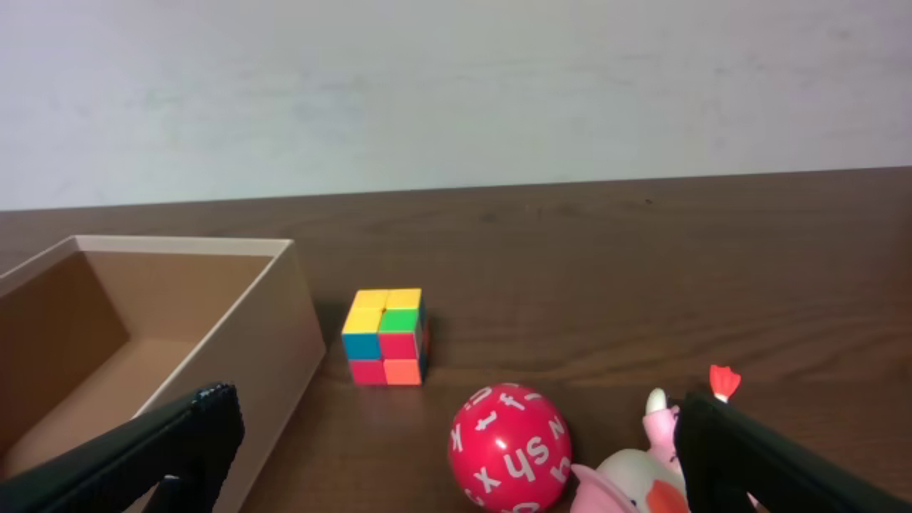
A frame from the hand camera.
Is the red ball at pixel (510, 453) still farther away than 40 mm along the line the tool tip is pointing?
yes
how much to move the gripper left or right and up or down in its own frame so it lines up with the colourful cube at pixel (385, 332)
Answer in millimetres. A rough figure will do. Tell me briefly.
It's 45 mm to the left and 102 mm down.
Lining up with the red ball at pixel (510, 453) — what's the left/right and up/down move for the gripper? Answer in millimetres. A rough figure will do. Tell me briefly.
Adjust 27 mm to the right and 102 mm down.
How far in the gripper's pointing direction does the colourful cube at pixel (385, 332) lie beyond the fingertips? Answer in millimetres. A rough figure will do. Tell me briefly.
About 184 mm along the axis.
